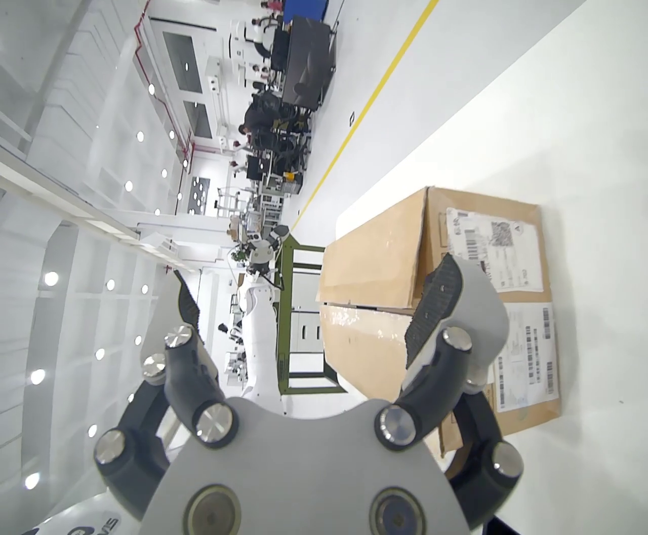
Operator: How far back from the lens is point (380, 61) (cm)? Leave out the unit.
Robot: 190.6
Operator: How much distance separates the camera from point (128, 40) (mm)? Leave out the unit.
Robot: 4107
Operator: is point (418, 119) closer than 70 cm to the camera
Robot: No.
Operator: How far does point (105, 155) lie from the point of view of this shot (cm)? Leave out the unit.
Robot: 428.3
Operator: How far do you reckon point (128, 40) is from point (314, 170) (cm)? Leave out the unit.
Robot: 450.7
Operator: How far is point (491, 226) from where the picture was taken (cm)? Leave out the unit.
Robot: 24.7
